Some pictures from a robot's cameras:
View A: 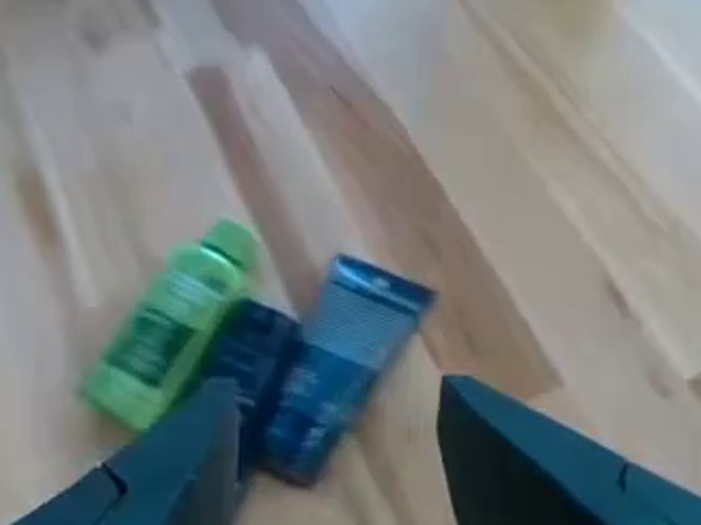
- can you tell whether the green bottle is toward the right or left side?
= left
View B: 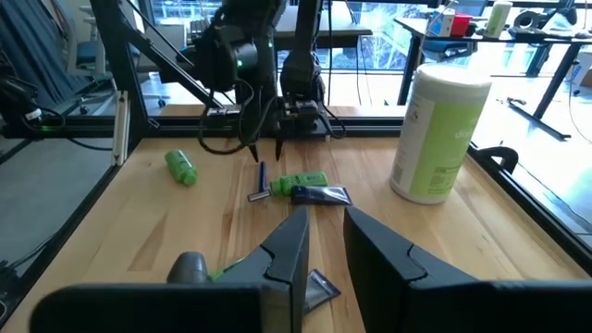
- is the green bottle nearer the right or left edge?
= left
